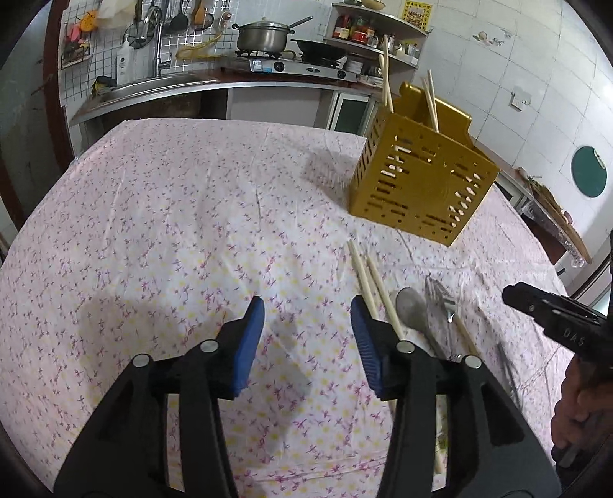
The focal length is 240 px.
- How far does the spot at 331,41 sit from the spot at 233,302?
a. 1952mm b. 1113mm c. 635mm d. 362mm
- a
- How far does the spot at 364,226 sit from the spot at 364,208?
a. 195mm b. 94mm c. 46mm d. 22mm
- d
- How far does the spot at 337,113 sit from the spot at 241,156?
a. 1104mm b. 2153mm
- a
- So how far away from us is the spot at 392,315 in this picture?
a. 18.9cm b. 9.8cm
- a
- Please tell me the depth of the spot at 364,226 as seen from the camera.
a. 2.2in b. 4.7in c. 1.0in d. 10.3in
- d
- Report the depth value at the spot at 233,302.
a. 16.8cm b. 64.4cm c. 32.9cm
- a
